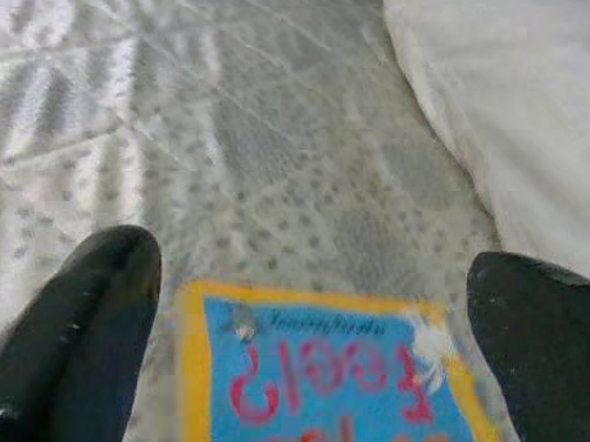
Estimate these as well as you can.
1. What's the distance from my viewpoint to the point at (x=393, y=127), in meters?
0.498
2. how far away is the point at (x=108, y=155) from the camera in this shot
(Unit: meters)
0.335
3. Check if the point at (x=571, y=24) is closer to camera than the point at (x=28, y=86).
No.
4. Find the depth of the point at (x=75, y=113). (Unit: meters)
0.355
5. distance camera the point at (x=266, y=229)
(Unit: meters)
0.333
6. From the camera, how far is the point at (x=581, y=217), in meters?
0.341
